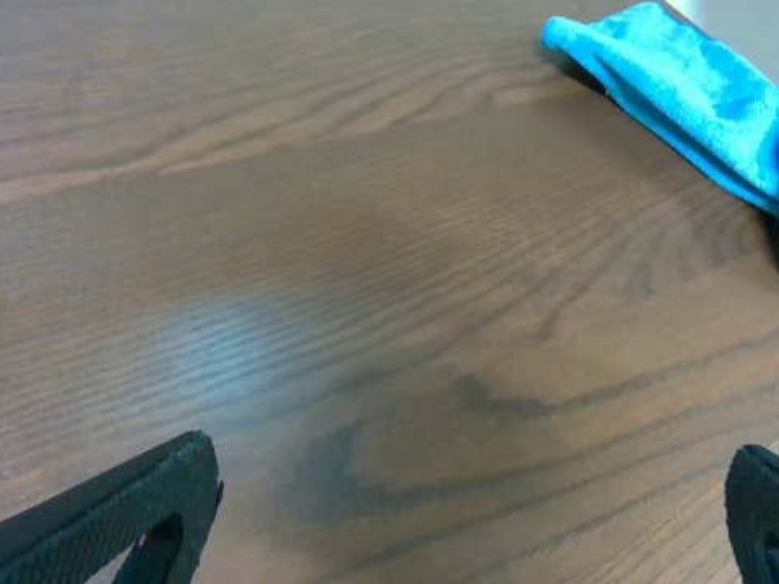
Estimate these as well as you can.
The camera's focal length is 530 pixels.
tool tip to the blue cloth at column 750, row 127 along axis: 0.31 m
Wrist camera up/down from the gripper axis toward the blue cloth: up
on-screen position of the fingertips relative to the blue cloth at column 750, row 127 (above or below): below
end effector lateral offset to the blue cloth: 0.20 m to the right
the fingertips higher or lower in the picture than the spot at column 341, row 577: higher
